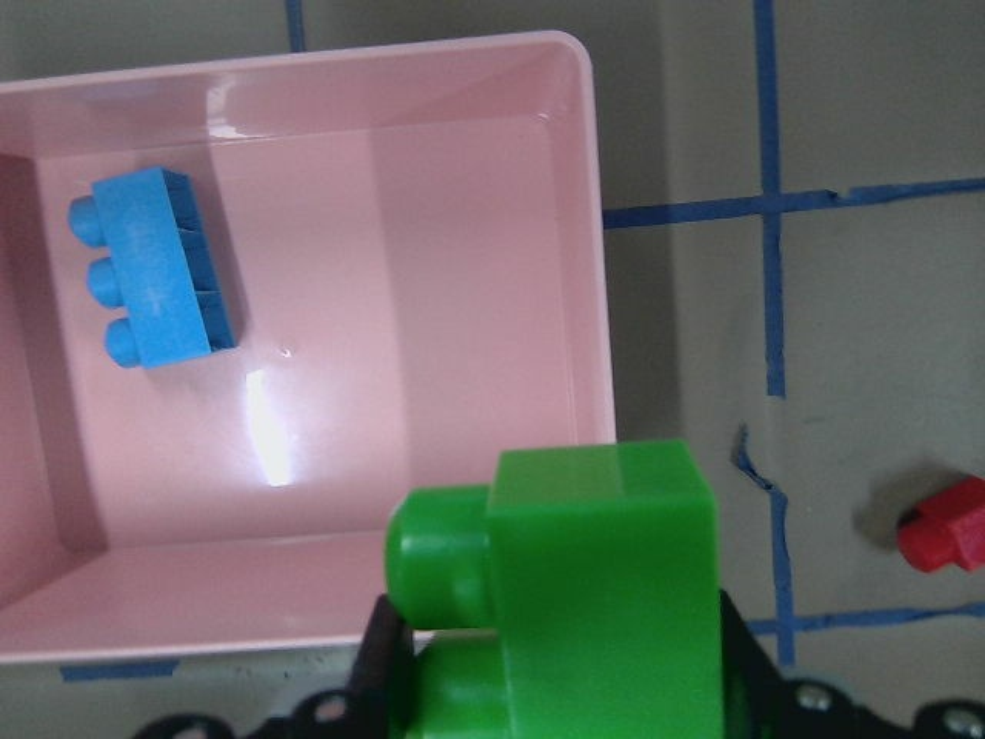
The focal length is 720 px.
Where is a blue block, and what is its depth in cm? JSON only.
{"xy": [156, 273], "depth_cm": 35.8}
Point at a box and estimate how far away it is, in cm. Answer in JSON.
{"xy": [397, 196], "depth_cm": 38.2}
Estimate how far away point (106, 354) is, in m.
0.397
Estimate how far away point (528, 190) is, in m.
0.380
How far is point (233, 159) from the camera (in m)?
0.381
